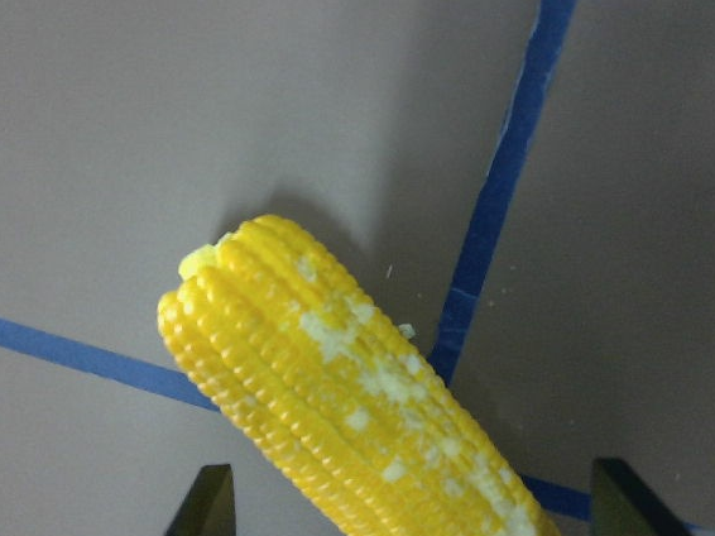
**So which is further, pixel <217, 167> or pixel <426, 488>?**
pixel <217, 167>

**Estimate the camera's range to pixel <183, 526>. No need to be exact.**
approx. 116 millimetres

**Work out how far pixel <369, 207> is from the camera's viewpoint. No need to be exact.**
approx. 185 millimetres

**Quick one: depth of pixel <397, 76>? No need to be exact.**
approx. 177 millimetres

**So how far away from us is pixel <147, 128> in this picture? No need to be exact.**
approx. 185 millimetres

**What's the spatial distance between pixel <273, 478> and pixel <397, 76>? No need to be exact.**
approx. 141 millimetres

